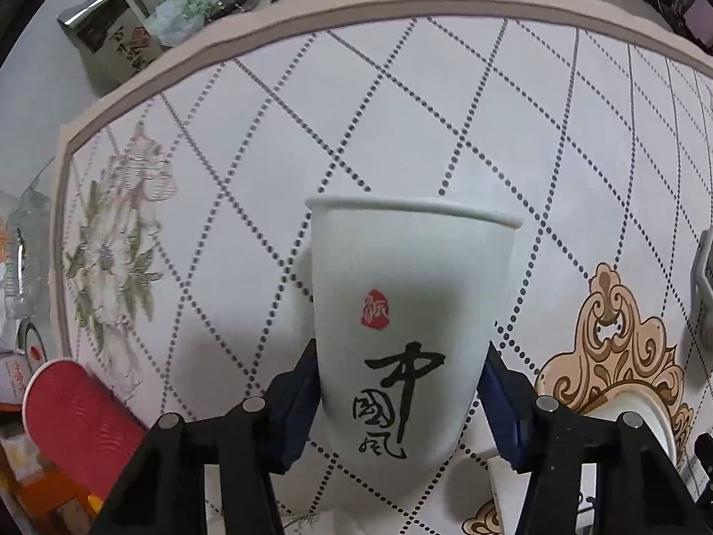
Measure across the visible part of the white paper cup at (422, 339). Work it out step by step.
Real size: about 5.3 cm
Opposite edges: (316, 336), (488, 341)
Size in the image = sqrt((488 - 316)^2 + (341 - 336)^2) = 172 px
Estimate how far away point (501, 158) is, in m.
0.15
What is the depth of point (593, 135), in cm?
15.8
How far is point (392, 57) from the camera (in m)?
0.16
